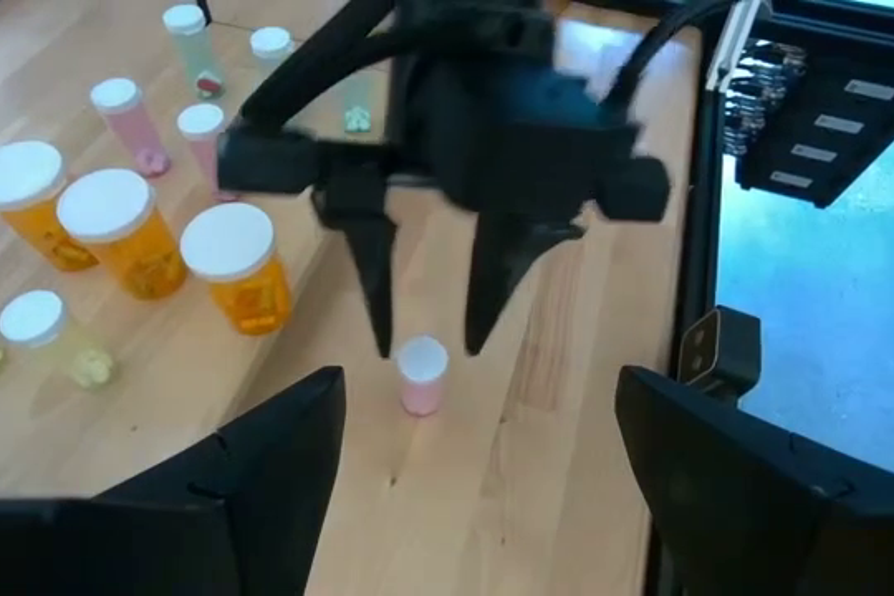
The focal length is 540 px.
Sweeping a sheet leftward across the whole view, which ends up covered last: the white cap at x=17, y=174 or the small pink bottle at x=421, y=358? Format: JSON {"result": "the white cap"}
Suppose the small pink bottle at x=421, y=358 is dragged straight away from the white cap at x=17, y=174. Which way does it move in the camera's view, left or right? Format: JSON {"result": "right"}
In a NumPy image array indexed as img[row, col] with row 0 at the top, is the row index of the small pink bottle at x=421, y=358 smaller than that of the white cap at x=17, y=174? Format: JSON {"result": "no"}
